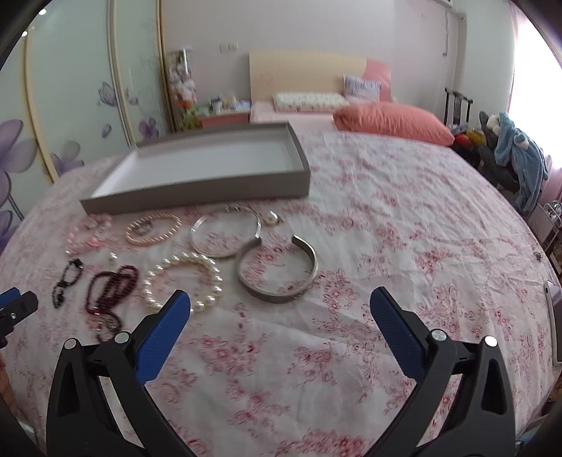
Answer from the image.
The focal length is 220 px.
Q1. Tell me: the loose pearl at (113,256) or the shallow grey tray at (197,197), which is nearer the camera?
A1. loose pearl

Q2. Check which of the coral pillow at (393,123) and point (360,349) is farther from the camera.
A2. coral pillow at (393,123)

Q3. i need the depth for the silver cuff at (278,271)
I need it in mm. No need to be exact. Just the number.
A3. 162

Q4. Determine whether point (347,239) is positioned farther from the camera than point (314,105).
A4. no

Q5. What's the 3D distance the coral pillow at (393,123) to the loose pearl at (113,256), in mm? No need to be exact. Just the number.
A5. 1245

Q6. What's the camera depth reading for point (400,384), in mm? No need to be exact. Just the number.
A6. 92

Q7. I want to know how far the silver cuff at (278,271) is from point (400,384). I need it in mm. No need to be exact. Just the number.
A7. 121

